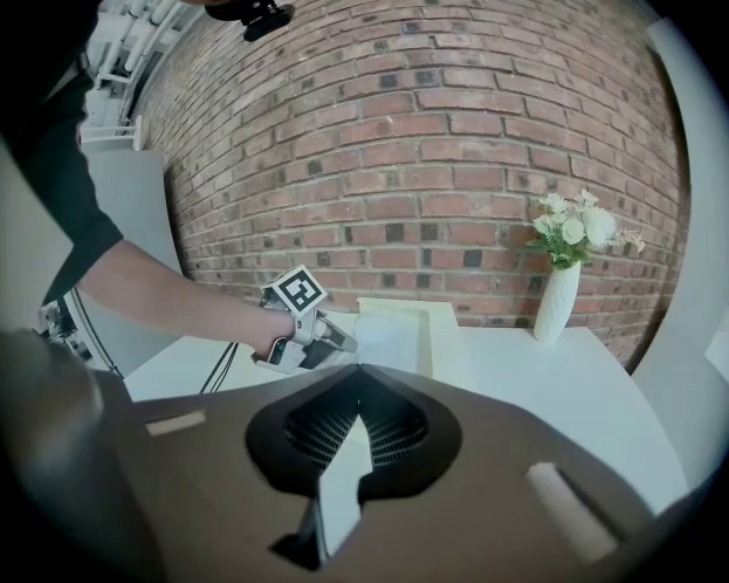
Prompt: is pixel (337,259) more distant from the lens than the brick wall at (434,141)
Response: yes

